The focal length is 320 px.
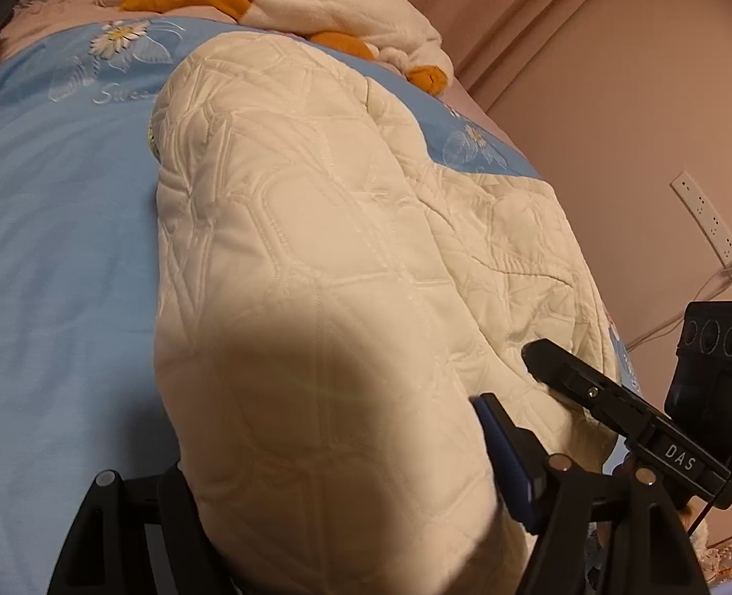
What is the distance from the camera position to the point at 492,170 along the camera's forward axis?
0.518 meters

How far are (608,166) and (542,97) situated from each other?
0.459 metres

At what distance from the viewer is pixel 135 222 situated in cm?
18.3

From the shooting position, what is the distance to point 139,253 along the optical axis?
0.570ft

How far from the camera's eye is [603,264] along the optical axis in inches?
35.24

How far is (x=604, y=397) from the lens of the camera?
12.2 cm

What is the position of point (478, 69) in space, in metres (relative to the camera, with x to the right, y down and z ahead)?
(0.470, -1.009, 1.077)

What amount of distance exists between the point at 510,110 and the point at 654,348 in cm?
117.8

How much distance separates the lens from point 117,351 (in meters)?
0.137

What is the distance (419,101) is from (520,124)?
107.5 centimetres

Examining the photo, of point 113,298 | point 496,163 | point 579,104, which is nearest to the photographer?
point 113,298

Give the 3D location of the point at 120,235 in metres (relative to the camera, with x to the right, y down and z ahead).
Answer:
(-0.171, -0.046, 0.171)

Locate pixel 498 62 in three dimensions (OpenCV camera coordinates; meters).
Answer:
(0.567, -1.061, 1.053)

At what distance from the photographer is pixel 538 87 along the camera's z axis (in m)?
1.049

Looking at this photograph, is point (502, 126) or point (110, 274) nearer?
point (110, 274)

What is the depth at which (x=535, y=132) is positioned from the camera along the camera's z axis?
43.45 inches

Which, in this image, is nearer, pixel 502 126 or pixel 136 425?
pixel 136 425

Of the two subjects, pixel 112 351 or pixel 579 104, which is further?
pixel 579 104

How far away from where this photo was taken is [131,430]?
12.0 centimetres

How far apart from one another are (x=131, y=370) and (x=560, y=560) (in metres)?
0.193

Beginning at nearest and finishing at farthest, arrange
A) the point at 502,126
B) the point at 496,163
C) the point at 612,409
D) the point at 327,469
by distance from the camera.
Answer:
the point at 327,469, the point at 612,409, the point at 496,163, the point at 502,126

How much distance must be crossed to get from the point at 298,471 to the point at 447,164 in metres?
0.505

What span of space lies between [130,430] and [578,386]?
230mm
